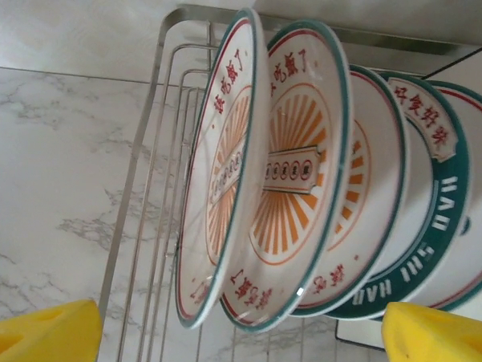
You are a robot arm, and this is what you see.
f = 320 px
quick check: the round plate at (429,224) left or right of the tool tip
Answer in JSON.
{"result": "right"}

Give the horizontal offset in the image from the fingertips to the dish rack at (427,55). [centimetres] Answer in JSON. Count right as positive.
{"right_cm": 16.3}

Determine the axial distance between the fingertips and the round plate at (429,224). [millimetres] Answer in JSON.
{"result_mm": 90}

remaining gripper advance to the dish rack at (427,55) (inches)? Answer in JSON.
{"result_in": 9.2}

